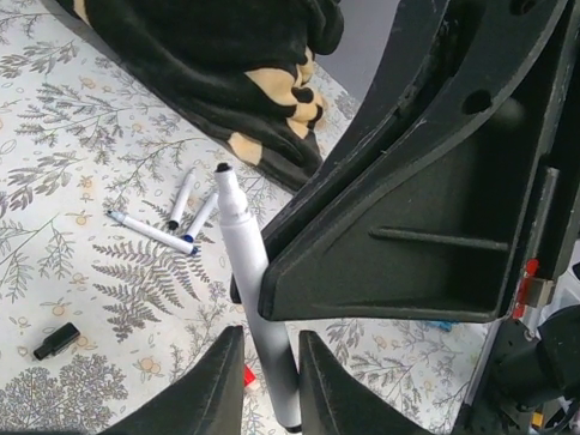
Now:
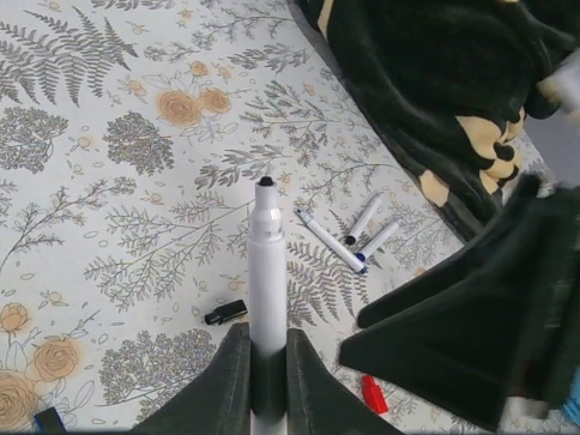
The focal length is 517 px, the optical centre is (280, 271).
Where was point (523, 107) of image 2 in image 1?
[307, 47]
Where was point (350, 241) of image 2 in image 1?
[173, 226]
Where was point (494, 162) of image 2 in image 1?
[296, 107]
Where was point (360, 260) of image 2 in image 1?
[188, 242]
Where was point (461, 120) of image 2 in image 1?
[251, 75]
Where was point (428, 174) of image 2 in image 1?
[236, 136]
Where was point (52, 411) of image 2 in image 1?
out of view
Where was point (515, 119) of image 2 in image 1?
[303, 60]
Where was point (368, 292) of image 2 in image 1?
[206, 271]
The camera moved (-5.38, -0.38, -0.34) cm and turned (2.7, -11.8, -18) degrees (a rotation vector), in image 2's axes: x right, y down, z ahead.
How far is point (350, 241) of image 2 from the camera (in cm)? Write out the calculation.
Match in image 1: (173, 226)
Lens distortion: small
Without the rotation = (173, 226) rotated by (-2.7, 11.8, 18) degrees = (294, 237)
Parallax in x = 294 - 350 = -56 px
Pixels from centre = 294 - 280 = 14 px
Depth = (focal length * move right - pixels from centre * move ahead) / parallax = (517 * (-5.38) - 14 * (-0.34)) / (-56) = (-2781.46 - (-4.76)) / (-56) = -2776.7 / (-56) = 49.6 cm
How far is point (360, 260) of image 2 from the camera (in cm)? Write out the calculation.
Match in image 1: (188, 242)
Lens distortion: small
Without the rotation = (188, 242) rotated by (-2.7, 11.8, 18) degrees = (303, 256)
Parallax in x = 303 - 360 = -57 px
Pixels from centre = 303 - 280 = 23 px
Depth = (focal length * move right - pixels from centre * move ahead) / parallax = (517 * (-5.38) - 23 * (-0.34)) / (-57) = (-2781.46 - (-7.82)) / (-57) = -2773.64 / (-57) = 48.7 cm
